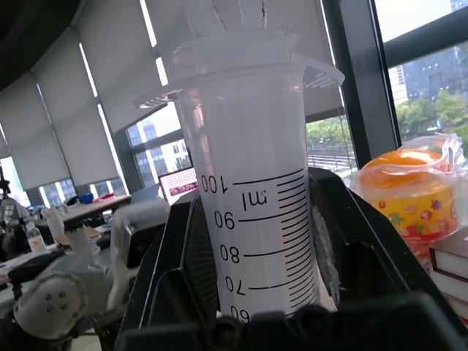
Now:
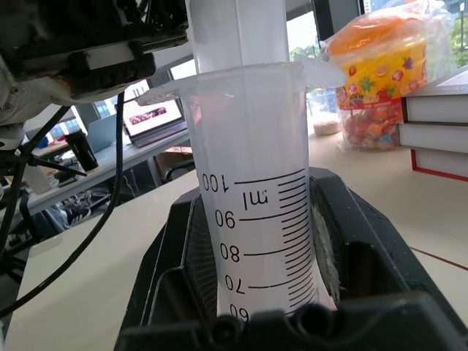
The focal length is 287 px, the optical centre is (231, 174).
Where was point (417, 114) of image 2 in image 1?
[445, 265]
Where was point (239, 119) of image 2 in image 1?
moved
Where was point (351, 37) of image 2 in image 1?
[380, 177]
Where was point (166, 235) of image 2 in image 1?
on the gripper
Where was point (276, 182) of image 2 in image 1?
moved
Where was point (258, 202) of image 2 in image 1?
moved
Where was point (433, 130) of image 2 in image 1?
[464, 286]
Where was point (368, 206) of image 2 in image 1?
on the gripper
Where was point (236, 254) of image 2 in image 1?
moved
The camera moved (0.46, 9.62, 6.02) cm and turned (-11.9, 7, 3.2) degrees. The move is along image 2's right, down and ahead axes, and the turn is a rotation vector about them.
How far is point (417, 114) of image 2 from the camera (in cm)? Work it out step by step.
In image 1: (445, 265)
Lens distortion: too large to triangulate
Estimated depth: about 34.1 cm
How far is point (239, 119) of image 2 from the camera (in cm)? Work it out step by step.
In image 1: it moved, so can't triangulate
Estimated depth: about 6.9 cm
